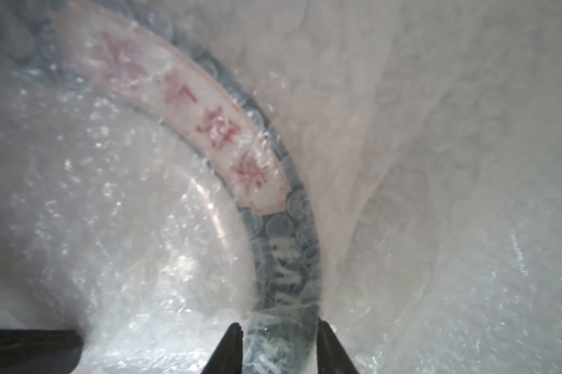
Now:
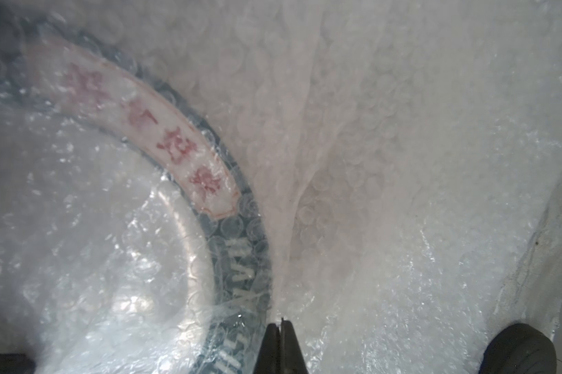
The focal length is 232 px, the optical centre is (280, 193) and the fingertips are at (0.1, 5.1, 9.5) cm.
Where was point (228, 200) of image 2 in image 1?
[276, 197]
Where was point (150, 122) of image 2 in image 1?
[189, 100]
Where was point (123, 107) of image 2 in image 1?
[159, 83]
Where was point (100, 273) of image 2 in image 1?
[141, 265]
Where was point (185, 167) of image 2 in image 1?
[227, 155]
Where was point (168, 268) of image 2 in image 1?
[207, 268]
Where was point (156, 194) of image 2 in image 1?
[195, 186]
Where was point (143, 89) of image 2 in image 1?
[180, 60]
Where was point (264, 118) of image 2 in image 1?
[327, 93]
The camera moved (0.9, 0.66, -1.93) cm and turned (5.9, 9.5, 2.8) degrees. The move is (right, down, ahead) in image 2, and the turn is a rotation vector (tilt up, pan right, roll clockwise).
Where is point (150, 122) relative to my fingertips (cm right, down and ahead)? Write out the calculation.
Match in image 1: (189, 100)
Lens distortion: small
Without the rotation = (189, 100) rotated by (-5.9, -9.5, -2.8) degrees = (141, 126)
Shift in x = 141 - 150 = -9 px, too small to triangulate
Depth by eye ≈ 9.0 cm
Right of the camera = (x - centre x) * depth / focal length = (150 - 280) * 9.0 / 232 = -5.0 cm
Down from the camera = (y - centre y) * depth / focal length = (122 - 193) * 9.0 / 232 = -2.8 cm
From the fingertips = (right, down, depth) - fingertips = (-5.0, -2.8, 9.0) - (0.1, 5.1, 9.5) = (-5.1, -7.9, -0.5) cm
Between the fingers? no
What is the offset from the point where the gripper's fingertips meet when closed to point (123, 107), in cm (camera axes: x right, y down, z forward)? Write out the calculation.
Match in image 1: (159, 83)
Lens distortion: small
Without the rotation = (159, 83) rotated by (-5.9, -9.5, -2.8) degrees = (107, 108)
Shift in x = 107 - 123 = -16 px
Pixels from centre = 107 - 280 = -173 px
Depth = (focal length * move right - pixels from centre * move ahead) / shift = (232 * 0.9 - (-173) * (-1.93)) / (-16) = (208.8 - 333.89) / (-16) = -125.09 / (-16) = 7.8 cm
Right of the camera ≈ -5.3 cm
Down from the camera ≈ -2.7 cm
From the fingertips = (right, down, depth) - fingertips = (-5.3, -2.7, 7.8) - (0.1, 5.1, 9.5) = (-5.4, -7.8, -1.7) cm
Between the fingers? no
